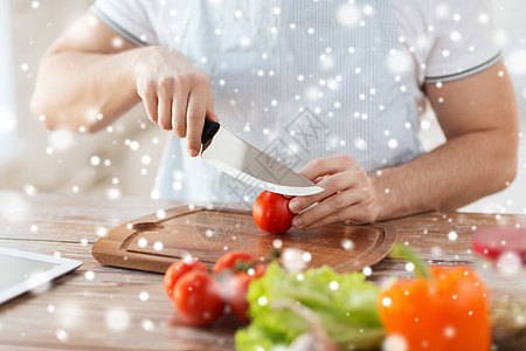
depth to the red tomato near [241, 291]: 0.91 m
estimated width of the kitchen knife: 0.05 m
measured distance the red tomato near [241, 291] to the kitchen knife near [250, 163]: 0.31 m
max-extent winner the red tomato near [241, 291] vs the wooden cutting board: the wooden cutting board
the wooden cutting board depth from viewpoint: 1.20 m
